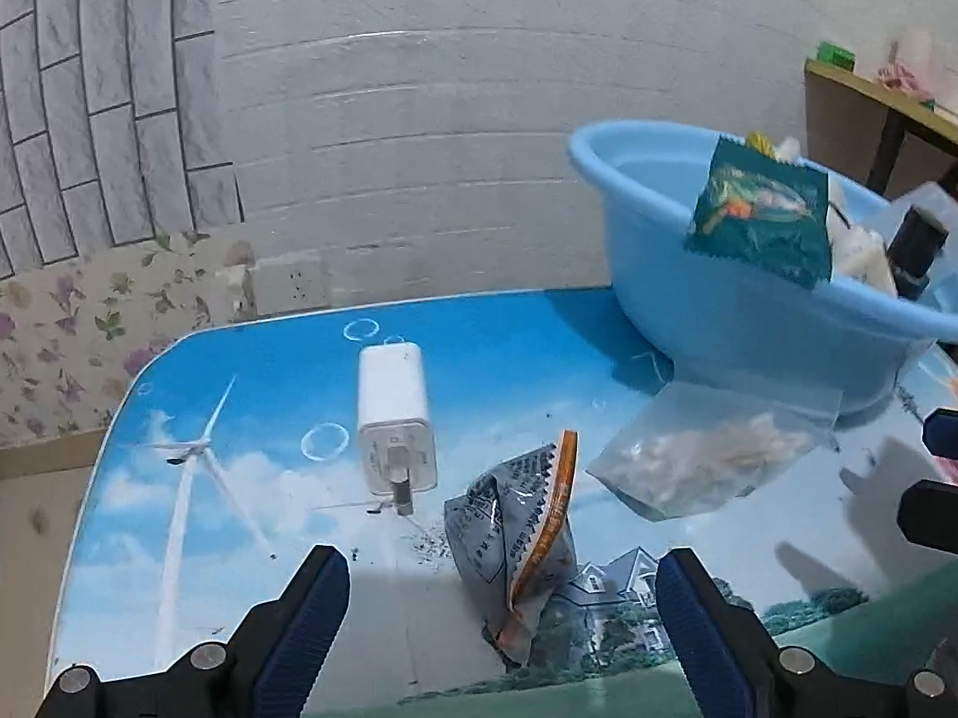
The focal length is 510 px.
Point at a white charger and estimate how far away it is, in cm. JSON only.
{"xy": [392, 421], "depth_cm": 16.4}
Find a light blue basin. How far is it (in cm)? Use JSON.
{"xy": [746, 330], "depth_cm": 18.6}
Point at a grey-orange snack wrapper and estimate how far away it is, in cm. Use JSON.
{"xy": [522, 553], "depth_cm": 14.0}
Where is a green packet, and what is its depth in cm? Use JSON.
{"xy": [763, 214], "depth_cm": 14.5}
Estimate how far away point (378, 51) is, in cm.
49.4
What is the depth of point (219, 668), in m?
0.06
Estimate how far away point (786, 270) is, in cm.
13.9
